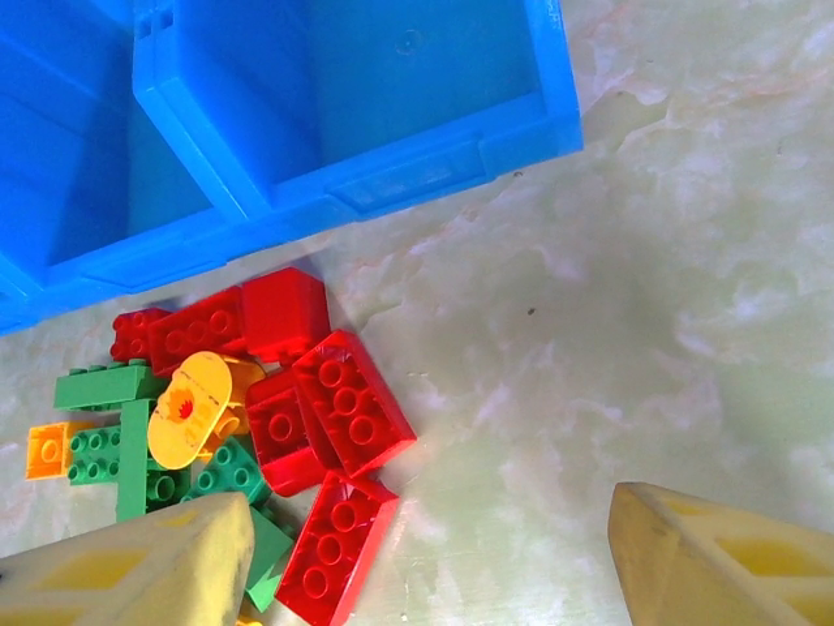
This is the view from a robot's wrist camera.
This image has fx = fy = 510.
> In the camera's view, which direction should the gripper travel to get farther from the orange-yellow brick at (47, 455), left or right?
right
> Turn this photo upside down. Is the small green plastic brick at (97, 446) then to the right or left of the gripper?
right
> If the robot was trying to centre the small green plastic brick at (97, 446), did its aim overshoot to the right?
yes
